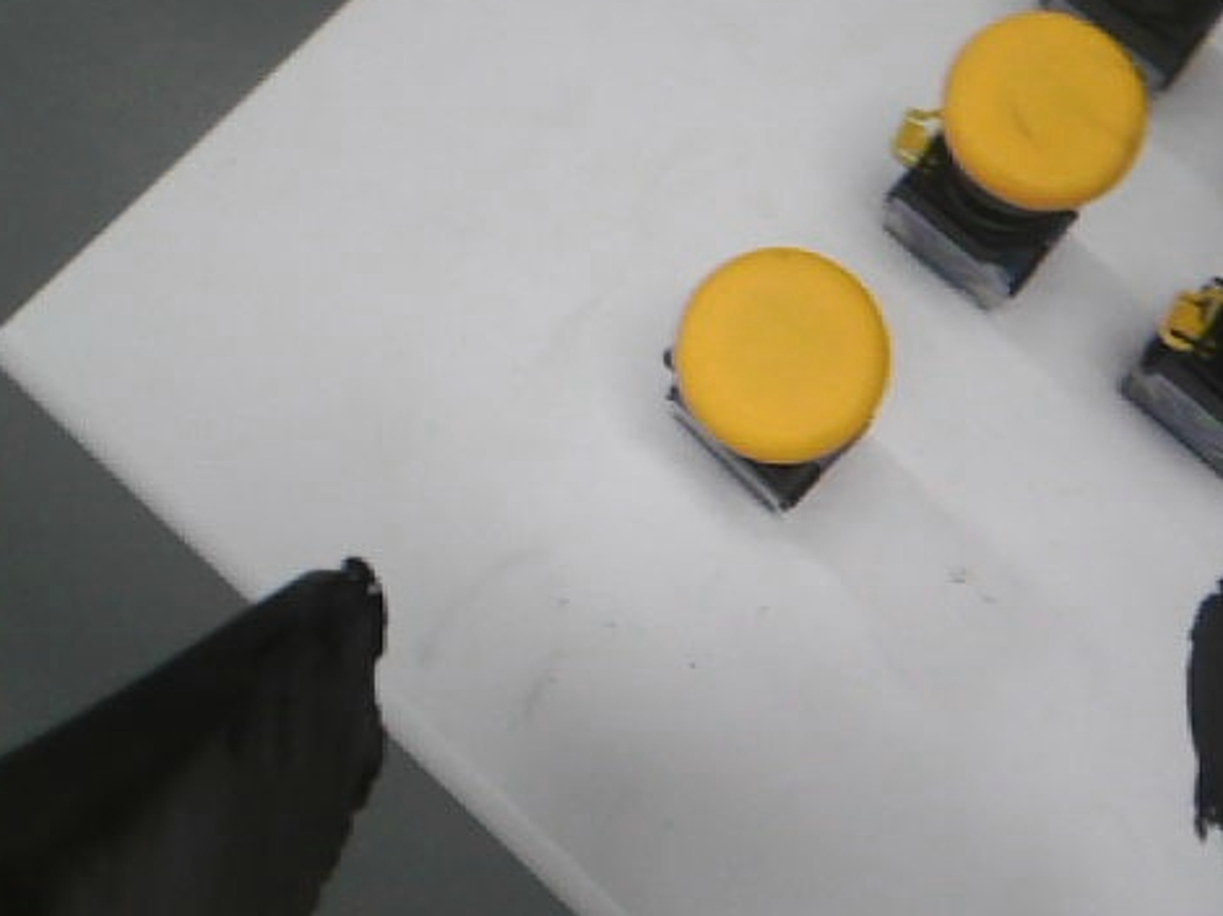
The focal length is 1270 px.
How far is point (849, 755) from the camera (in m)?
0.279
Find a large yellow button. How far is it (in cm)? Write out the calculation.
Position in the image: (784, 342)
Opposite edges: (734, 451), (830, 260)
Span in pixels = sqrt((830 - 734)**2 + (451 - 260)**2) = 214 px
Physical span ~ 3.8 cm
Depth = focal length * physical span / span in pixels = 1270 * 3.8 / 214 = 22.6 cm
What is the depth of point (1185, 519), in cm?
29.5
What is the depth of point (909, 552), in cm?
28.9
